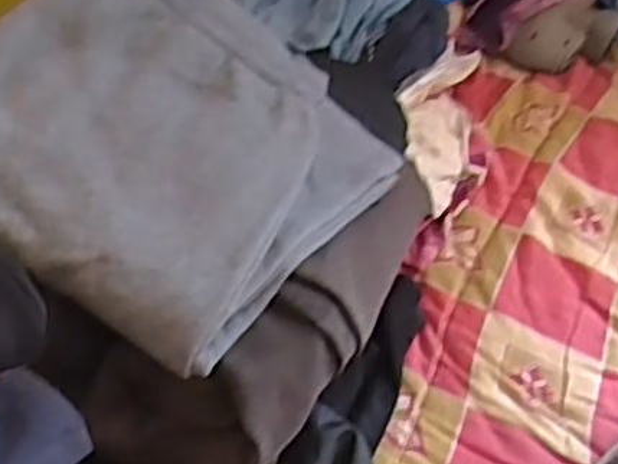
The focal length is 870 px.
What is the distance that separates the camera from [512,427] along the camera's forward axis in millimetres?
680

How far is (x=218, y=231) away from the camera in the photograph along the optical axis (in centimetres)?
48.8

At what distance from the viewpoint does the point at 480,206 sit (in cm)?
84.3

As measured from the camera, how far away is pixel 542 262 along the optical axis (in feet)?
2.601

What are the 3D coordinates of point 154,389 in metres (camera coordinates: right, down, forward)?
(-0.090, 0.092, 0.494)

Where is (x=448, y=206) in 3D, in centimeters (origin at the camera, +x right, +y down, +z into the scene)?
(12.7, -2.1, 81.6)

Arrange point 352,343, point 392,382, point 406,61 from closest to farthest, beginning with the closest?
1. point 352,343
2. point 392,382
3. point 406,61

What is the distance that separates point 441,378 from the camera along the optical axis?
2.337ft

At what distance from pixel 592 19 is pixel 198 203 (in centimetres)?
64.5

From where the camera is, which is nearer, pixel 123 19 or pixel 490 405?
pixel 123 19

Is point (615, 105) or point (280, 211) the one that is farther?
point (615, 105)

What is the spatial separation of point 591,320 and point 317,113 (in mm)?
335

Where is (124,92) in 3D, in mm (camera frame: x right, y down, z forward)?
(-111, -82, 526)

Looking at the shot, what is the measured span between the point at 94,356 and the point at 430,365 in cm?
32.5

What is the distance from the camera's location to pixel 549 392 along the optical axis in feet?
2.303

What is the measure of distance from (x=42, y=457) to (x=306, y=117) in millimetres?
268

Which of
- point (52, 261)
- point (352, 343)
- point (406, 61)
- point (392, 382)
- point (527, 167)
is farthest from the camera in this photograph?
point (527, 167)

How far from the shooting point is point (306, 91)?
0.566 m

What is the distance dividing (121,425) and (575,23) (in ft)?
2.310

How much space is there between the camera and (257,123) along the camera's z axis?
53.5 cm

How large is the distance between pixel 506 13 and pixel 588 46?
0.119 metres

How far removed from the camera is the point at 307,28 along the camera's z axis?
2.763 ft
